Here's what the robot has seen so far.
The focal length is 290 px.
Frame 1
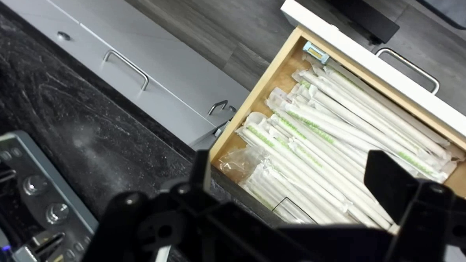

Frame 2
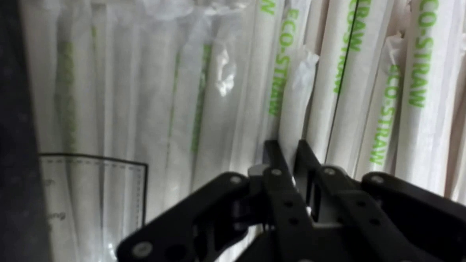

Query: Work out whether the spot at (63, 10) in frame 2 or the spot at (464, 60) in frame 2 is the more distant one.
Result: The spot at (464, 60) in frame 2 sits farther back.
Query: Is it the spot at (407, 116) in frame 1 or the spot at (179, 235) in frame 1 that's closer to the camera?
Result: The spot at (179, 235) in frame 1, I think.
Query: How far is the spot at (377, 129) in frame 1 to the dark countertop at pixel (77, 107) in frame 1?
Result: Around 18.7 inches.
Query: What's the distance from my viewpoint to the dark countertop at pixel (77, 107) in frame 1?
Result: The dark countertop at pixel (77, 107) in frame 1 sits about 17.9 inches away.
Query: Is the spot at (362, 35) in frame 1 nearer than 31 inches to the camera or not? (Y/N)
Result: N
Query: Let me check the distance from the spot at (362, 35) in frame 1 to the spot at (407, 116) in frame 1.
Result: Close to 28.0 inches.
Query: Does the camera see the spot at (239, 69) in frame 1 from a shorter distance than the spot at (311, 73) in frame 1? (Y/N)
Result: N
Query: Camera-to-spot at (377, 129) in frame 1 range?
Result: About 17.9 inches.
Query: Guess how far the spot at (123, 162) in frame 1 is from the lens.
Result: 17.9 inches, roughly.
